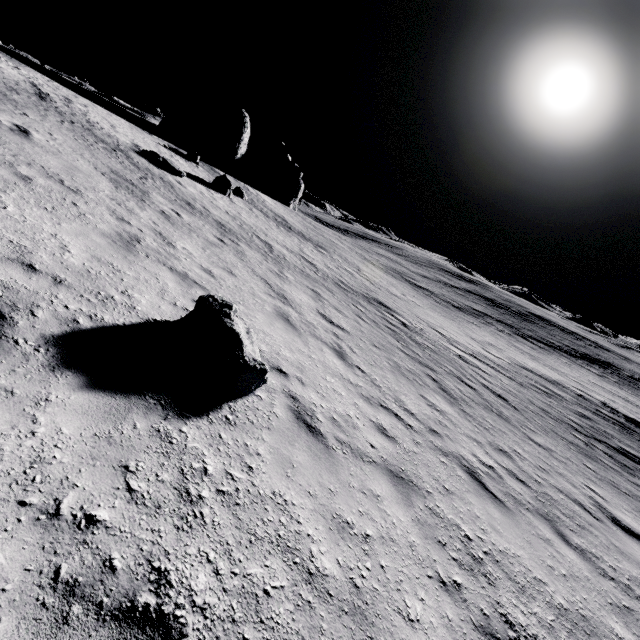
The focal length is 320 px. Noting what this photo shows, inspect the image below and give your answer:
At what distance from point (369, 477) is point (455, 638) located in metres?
1.89

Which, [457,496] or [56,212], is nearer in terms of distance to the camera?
[457,496]

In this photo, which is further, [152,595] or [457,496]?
[457,496]

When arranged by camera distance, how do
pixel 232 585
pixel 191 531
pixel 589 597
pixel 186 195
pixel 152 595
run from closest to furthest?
pixel 152 595 < pixel 232 585 < pixel 191 531 < pixel 589 597 < pixel 186 195

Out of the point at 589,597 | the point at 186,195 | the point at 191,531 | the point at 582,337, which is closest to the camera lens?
the point at 191,531

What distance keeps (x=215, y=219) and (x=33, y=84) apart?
12.3m

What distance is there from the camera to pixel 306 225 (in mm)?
39156

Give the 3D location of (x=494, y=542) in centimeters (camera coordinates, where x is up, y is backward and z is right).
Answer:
(-356, -512, 279)

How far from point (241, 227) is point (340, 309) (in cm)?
756

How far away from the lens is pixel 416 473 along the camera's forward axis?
5.65 meters

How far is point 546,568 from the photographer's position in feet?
17.2

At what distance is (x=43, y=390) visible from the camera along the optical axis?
314 centimetres

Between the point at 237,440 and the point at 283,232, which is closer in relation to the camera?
the point at 237,440

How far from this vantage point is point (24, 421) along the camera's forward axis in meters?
2.80

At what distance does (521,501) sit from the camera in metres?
6.84

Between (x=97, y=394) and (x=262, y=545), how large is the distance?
2317 millimetres

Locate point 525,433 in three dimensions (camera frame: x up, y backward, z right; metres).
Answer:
(-3.96, -11.16, 7.16)

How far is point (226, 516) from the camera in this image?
3.08m

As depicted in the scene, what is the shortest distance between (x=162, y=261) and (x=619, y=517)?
1364 centimetres

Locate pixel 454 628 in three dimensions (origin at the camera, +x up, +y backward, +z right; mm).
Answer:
(-3310, -3434, 1443)

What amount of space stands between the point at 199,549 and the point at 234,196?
27.1m

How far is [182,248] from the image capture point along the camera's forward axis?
893 cm

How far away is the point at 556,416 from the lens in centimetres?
1548
